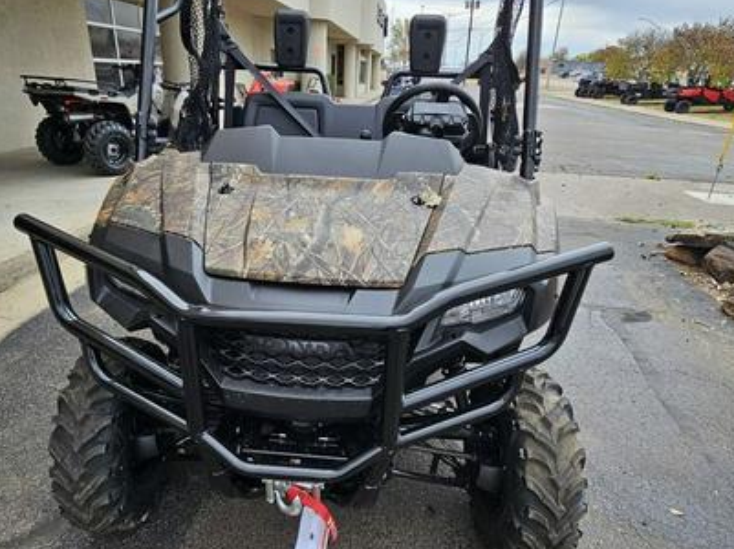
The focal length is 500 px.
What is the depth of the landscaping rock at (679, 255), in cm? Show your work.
Opposite edges: (662, 251), (700, 258)
Actual size: about 35.3 cm
Apparent size = sqrt((700 - 662)^2 + (258 - 251)^2) = 39 px
Distance = focal length * actual size / apparent size = 500 * 35.3 / 39 = 452.6 cm
